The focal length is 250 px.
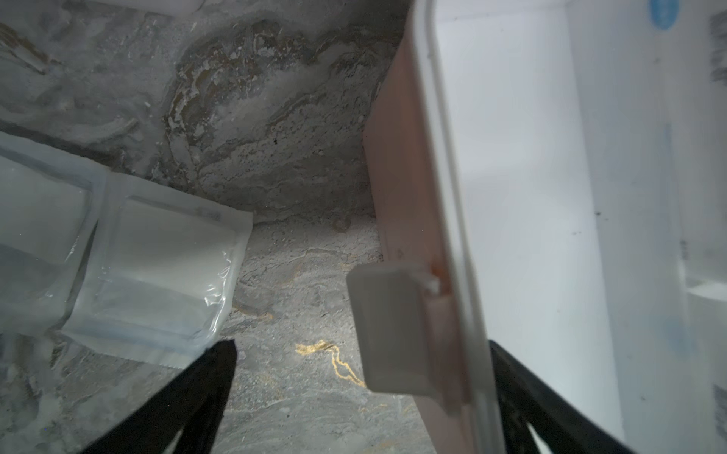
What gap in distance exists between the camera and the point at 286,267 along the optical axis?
7.59 inches

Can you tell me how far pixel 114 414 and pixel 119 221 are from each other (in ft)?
0.422

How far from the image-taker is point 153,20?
17.7cm

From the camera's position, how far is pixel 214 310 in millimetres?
184

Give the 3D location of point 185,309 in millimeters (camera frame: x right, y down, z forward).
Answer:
(-124, 63, 182)

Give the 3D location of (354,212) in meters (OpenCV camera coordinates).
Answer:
(-0.003, -0.002, 0.198)

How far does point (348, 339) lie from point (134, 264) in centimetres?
16.2

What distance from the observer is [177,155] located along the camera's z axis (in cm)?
18.2

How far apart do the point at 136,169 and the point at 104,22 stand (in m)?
0.096

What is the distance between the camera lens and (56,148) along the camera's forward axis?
17.2 cm

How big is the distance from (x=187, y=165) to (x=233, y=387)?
0.516 feet

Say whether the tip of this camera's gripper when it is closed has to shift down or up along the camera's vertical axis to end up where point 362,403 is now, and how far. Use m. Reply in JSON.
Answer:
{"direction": "down", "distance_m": 0.090}

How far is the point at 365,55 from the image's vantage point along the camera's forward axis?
0.197 metres

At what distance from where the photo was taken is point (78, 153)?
0.174 m

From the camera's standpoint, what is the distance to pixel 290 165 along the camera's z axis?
0.192 meters

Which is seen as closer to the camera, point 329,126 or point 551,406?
point 551,406

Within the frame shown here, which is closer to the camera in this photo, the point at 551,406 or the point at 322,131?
the point at 551,406

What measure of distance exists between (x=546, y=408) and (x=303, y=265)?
15.8cm

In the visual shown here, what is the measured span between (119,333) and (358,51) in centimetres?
26.0

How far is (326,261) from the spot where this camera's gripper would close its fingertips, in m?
0.105

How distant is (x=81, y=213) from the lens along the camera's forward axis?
0.567ft

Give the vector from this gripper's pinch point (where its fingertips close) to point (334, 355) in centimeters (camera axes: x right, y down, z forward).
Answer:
(-1.8, 5.2, 10.3)

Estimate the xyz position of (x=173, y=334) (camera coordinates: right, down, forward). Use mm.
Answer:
(-132, 80, 183)

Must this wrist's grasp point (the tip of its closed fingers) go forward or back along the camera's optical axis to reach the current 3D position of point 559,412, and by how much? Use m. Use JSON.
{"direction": "back", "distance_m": 0.033}

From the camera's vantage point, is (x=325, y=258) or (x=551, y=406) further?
(x=325, y=258)
